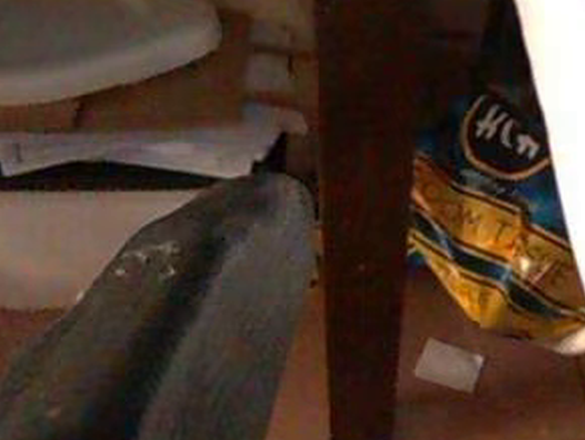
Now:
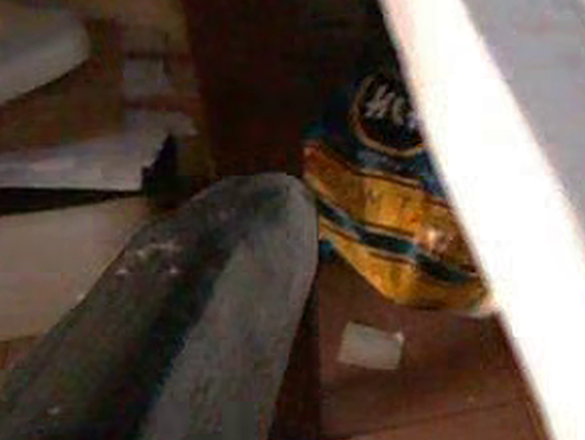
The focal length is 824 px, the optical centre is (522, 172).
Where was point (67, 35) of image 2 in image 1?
[201, 23]
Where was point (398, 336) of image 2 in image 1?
[477, 359]
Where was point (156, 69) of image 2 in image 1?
[279, 66]
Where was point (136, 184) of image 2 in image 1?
[245, 176]
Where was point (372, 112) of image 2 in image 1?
[481, 131]
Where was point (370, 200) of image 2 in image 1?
[467, 220]
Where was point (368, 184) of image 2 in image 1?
[467, 204]
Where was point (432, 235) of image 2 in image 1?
[526, 264]
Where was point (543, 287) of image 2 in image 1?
out of view
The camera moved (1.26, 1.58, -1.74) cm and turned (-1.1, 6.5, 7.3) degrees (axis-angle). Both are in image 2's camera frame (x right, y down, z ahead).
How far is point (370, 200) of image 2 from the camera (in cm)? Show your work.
Same point in image 1: (467, 220)
Lens distortion: small
Corrected for the turn = (467, 220) rotated by (1.1, -6.5, -7.3) degrees = (378, 217)
Shift in y = 217 - 200 = 17 px
Pixels from centre = 217 - 172 = 45 px
Depth = (focal length × move down - pixels from centre × move ahead) / shift = (824 × 1.58 - 45 × (-1.74)) / 17 = (1301.92 - (-78.3)) / 17 = 1380.22 / 17 = 81.2 cm
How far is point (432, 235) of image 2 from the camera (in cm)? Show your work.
Same point in image 1: (526, 264)
Lens distortion: small
Corrected for the turn = (526, 264) rotated by (1.1, -6.5, -7.3) degrees = (443, 253)
Shift in y = 253 - 235 = 18 px
Pixels from centre = 253 - 172 = 81 px
Depth = (focal length × move down - pixels from centre × move ahead) / shift = (824 × 1.58 - 81 × (-1.74)) / 18 = (1301.92 - (-140.94)) / 18 = 1442.86 / 18 = 80.2 cm
